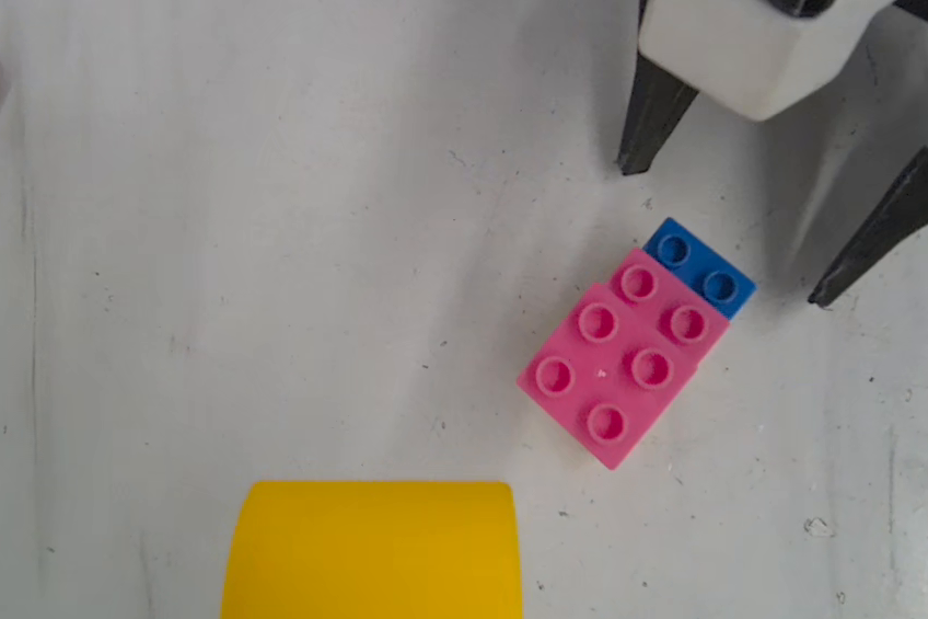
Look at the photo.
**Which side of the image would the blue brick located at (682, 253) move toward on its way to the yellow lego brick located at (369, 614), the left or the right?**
left

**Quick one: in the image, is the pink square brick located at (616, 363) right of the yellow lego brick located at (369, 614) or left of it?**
right

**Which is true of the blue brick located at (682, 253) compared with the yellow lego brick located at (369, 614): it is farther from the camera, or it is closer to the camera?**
farther

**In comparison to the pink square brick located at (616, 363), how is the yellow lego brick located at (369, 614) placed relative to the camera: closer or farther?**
closer

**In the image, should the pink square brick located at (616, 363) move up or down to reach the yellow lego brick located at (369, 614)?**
down

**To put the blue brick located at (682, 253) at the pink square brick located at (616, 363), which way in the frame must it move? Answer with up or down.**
down

